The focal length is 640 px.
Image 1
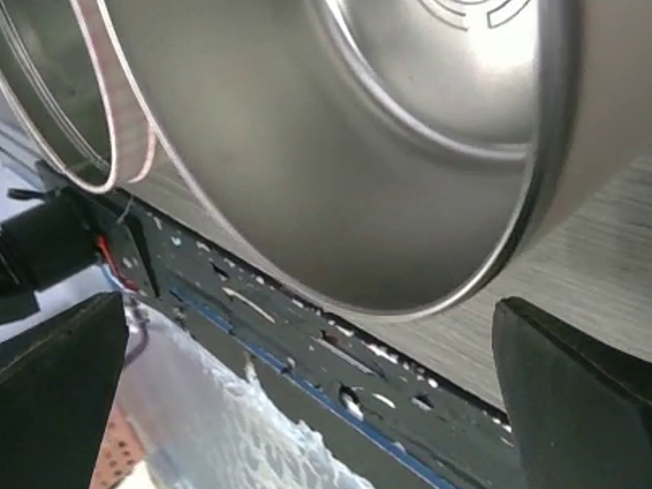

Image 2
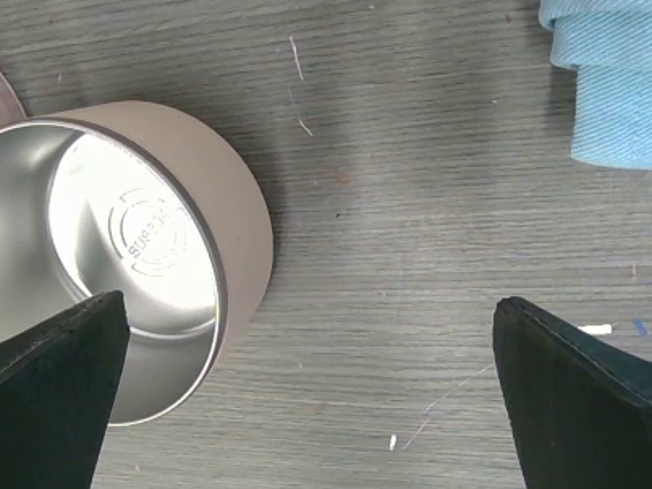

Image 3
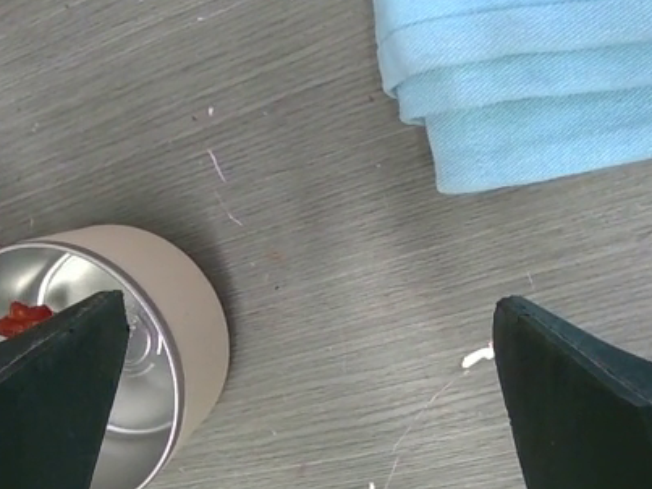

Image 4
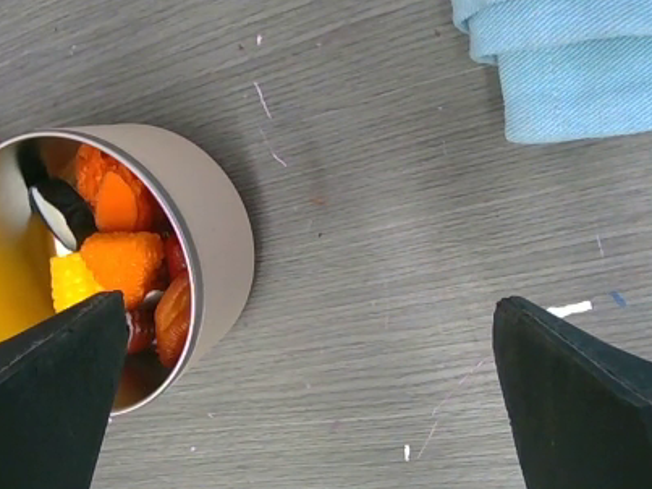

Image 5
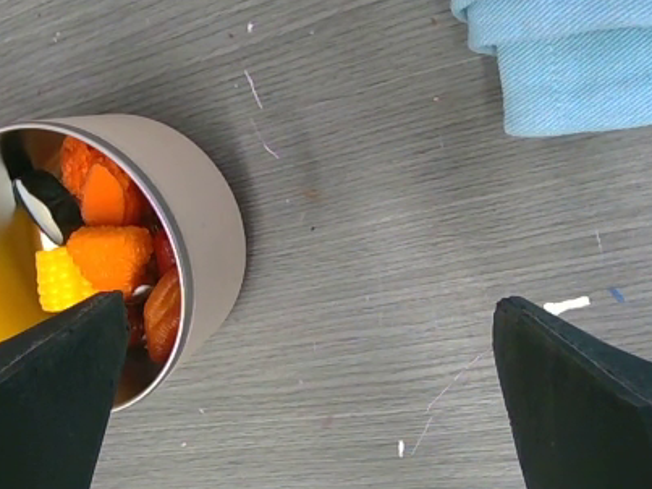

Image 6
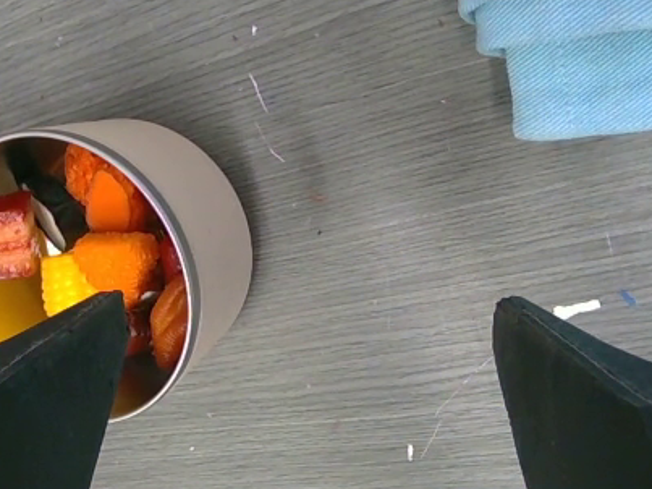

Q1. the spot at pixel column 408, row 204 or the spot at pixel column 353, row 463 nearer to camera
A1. the spot at pixel column 408, row 204

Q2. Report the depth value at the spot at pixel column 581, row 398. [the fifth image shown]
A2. 10.1 centimetres

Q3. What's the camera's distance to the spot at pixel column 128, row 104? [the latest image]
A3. 27.8 centimetres

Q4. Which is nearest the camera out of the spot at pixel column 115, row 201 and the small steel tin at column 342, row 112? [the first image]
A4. the small steel tin at column 342, row 112

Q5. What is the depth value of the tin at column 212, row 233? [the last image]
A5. 23.2 centimetres

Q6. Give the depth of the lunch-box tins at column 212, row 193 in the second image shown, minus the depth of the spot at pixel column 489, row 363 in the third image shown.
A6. -6.7 centimetres

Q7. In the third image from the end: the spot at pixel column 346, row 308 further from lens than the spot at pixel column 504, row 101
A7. yes

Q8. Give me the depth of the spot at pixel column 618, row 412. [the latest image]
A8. 8.8 centimetres

